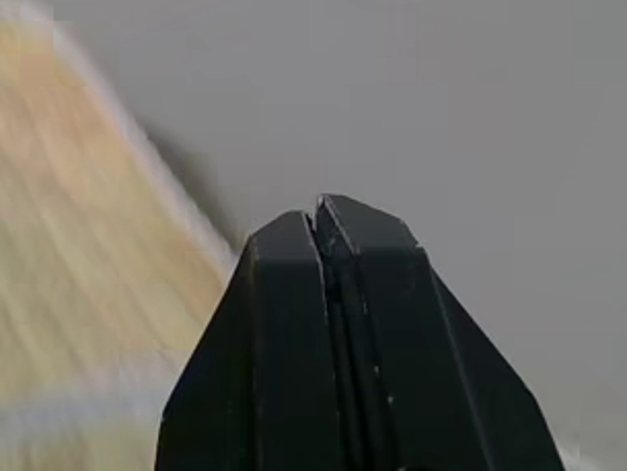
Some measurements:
Q: Which is nearer to us in this shot, point <140, 307> or point <210, 348>?
A: Looks like point <210, 348>.
Q: Is point <389, 309> less than 10 centimetres out from the lens? Reply YES or NO.
A: YES.
Q: How far is point <210, 348> away from point <301, 284>?
A: I'd say 1.0 centimetres.
Q: How much distance separates the camera from point <395, 420>?
A: Maybe 6.2 centimetres.
Q: Could you tell me how far apart point <140, 307> and point <395, 420> really are?
A: Somewhere around 12.2 centimetres.
Q: Estimate the distance between the camera and point <430, 332>.
A: Depth: 6.9 centimetres.
